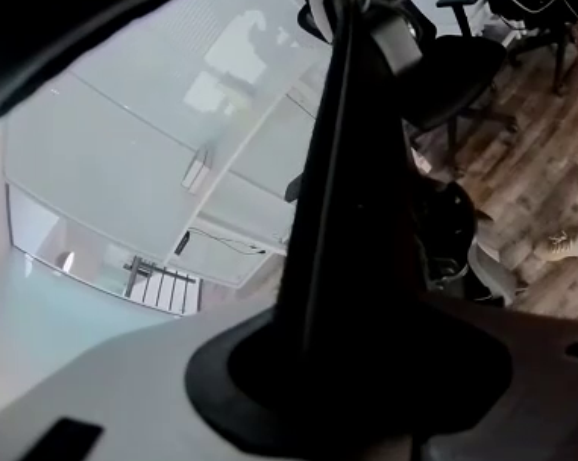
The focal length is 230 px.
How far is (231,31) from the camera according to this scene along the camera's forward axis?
0.969m

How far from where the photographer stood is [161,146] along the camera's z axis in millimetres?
1382

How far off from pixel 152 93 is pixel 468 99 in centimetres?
162.0

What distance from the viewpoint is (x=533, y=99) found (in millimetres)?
604

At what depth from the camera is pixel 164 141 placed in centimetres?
136.4

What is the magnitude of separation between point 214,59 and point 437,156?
1394mm

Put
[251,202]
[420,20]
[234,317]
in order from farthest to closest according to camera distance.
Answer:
[234,317] → [251,202] → [420,20]

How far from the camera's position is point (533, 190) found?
610 mm

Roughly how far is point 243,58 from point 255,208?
1037mm

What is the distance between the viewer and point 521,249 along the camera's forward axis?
2.069 ft

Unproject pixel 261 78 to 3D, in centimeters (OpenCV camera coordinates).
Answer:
(-19.8, -87.3, 117.3)

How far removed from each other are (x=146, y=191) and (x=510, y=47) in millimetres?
2594

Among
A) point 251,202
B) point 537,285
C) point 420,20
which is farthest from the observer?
point 251,202

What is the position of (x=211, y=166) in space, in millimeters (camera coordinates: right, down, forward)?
(-402, -313, 1148)

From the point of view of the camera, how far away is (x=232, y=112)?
1.305m

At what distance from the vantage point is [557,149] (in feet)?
1.689

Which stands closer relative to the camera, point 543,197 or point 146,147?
point 543,197

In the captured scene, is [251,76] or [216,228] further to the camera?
[216,228]

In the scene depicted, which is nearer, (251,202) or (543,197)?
(543,197)

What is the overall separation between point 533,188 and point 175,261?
2.541 meters

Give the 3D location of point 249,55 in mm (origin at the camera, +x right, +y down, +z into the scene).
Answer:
(-271, -958, 1074)

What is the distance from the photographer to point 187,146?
1413 mm

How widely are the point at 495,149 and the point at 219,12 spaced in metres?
1.625
